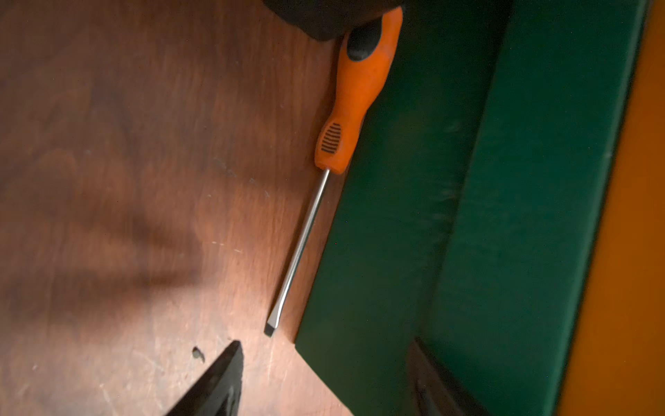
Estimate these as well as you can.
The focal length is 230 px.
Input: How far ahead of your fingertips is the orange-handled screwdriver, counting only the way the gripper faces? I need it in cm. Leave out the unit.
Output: 8.0
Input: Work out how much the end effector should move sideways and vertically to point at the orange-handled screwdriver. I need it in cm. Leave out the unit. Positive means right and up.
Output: +2.2, +10.7
